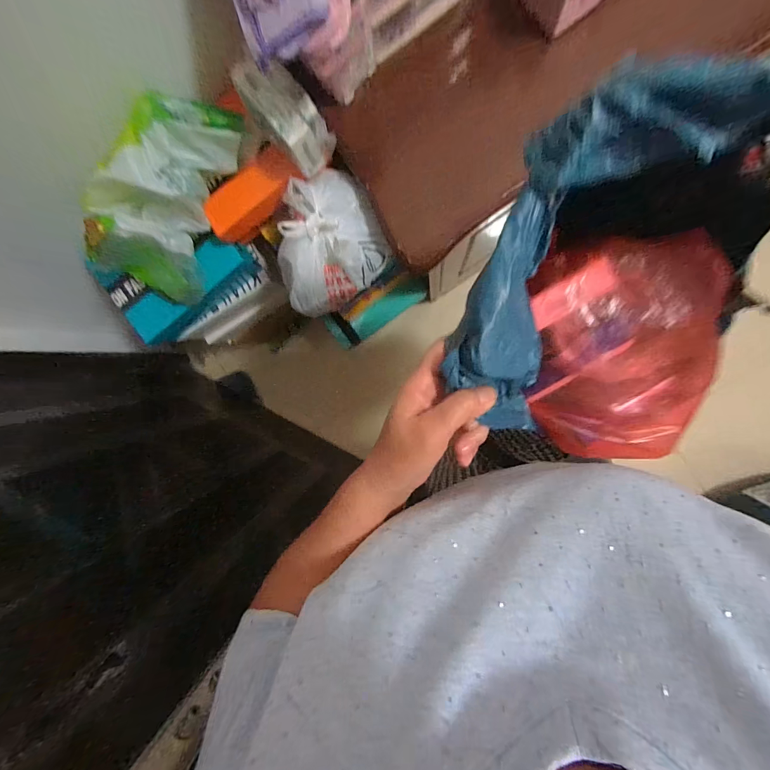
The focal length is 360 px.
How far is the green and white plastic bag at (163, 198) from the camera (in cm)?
62.9
